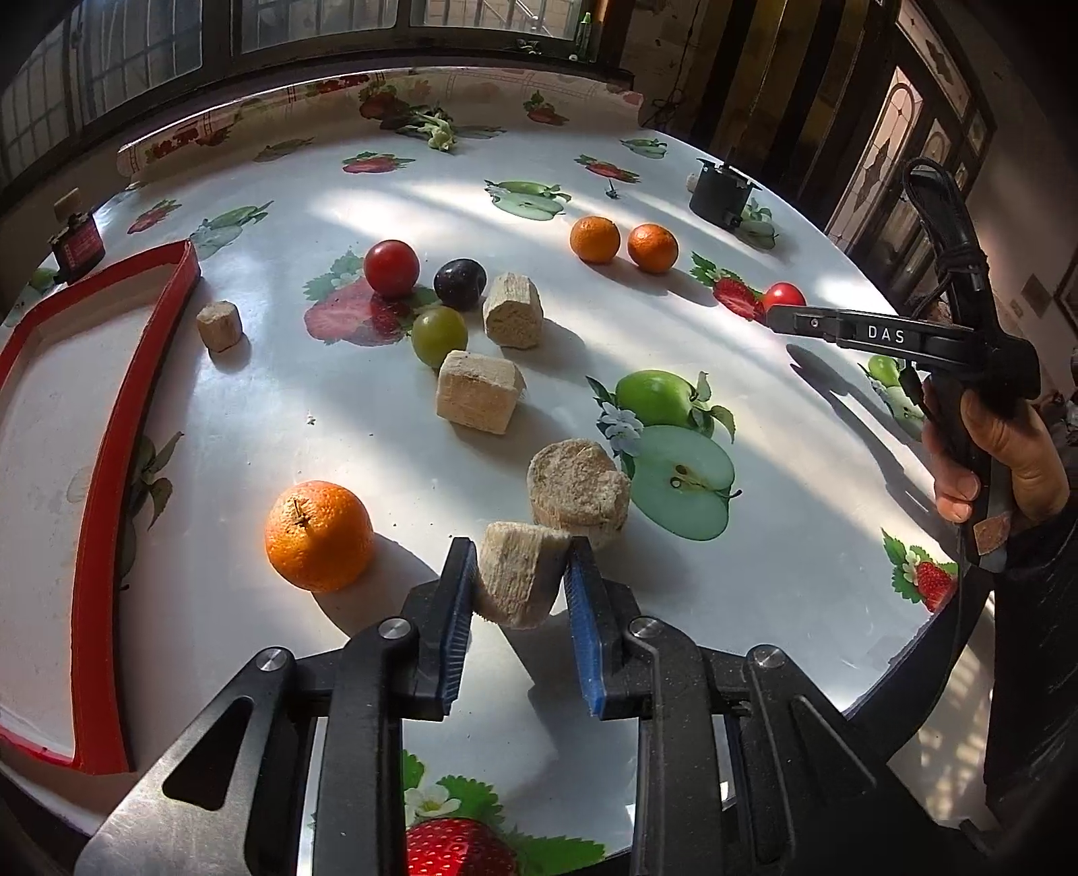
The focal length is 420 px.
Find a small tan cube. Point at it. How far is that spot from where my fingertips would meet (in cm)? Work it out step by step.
Where the fingertips would meet: at (517, 550), depth ~ 13.1 cm
Small tan cube: at (480, 387), depth ~ 14.9 cm
Forward = object depth - fingertip depth = 14.9 - 13.1 = 1.8 cm
Right of the fingertips ~ -1.3 cm
Down from the fingertips ~ -5.4 cm
Straight-line distance = sqrt(forward**2 + right**2 + down**2) = sqrt(1.8**2 + (-1.3)**2 + (-5.4)**2) = 5.8 cm
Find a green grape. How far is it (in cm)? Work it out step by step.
Location: (439, 329)
Edges: (415, 351), (462, 317)
Size in the image = sqrt((462 - 415)**2 + (351 - 317)**2) = 58 px
Real size ~ 2.5 cm
Distance from the camera = focal length * real size / size in the image = 420 * 2.5 / 58 = 18.1 cm
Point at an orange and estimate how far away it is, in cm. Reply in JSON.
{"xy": [320, 536], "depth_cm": 10.6}
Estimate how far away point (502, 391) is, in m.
0.148
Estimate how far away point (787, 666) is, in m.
0.060
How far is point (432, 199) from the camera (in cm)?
29.1
